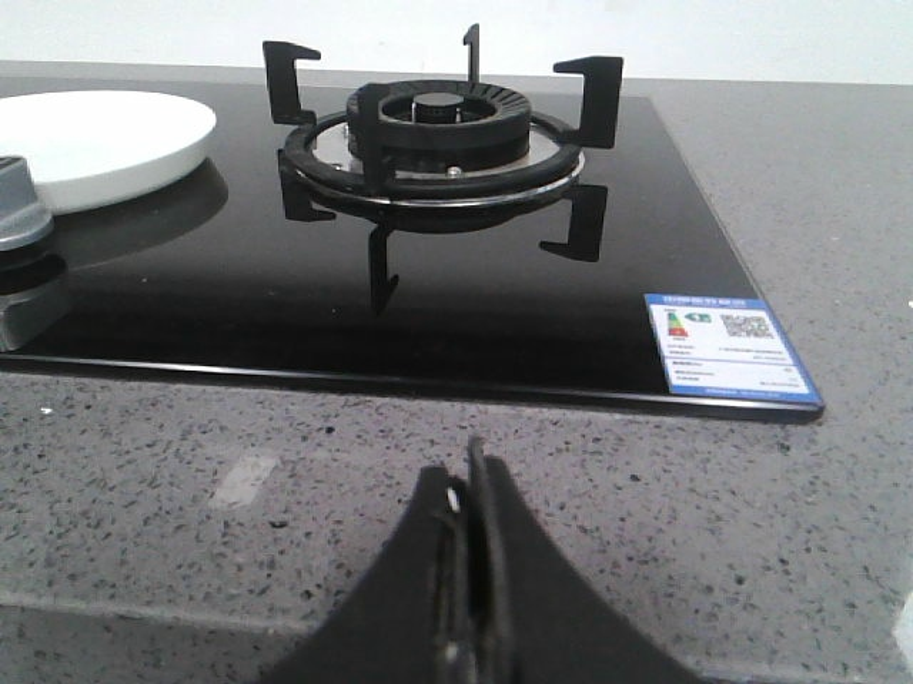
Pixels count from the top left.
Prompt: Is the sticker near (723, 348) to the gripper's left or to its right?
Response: Right

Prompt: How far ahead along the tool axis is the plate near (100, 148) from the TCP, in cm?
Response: 33.6 centimeters

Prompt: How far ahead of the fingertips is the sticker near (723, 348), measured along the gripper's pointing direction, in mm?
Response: 131 millimeters

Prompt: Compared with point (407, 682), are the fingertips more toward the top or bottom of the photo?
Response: Top

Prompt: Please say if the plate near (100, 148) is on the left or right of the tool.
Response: Left

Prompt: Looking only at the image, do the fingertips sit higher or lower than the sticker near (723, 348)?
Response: Lower

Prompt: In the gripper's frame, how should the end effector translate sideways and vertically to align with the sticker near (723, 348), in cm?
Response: 9.1 centimeters to the right and 2.3 centimeters down

